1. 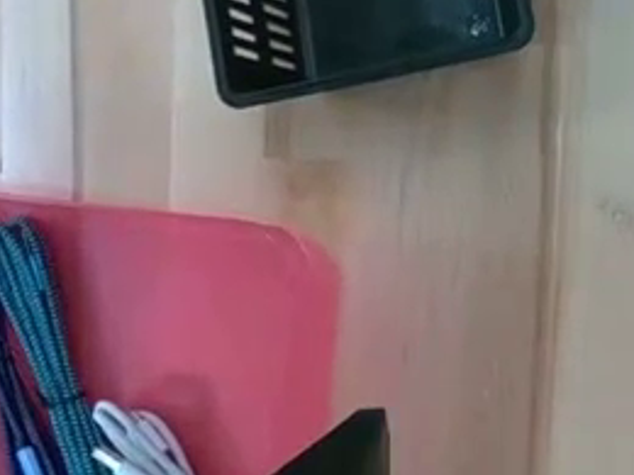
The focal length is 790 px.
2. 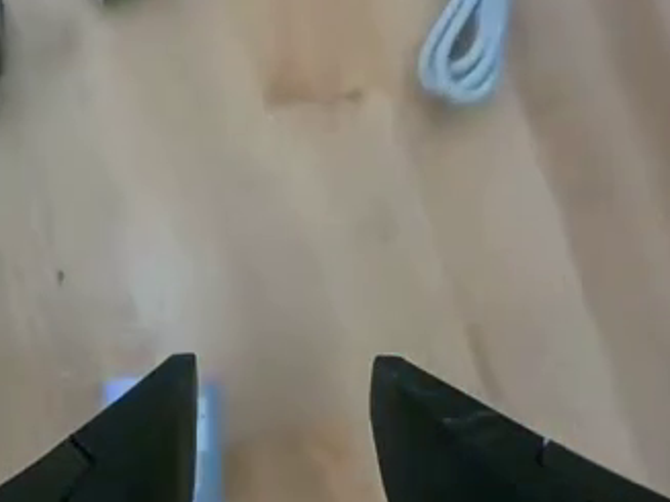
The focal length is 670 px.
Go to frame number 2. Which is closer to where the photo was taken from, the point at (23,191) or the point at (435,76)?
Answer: the point at (23,191)
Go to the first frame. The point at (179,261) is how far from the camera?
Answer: 35.9 cm
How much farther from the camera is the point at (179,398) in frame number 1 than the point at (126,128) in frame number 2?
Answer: 17.5 cm
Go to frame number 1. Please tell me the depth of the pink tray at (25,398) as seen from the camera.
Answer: 37.9 cm
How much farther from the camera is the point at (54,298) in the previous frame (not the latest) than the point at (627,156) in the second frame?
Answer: 11.9 cm
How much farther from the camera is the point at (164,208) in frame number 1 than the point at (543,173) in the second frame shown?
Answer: 12.5 cm
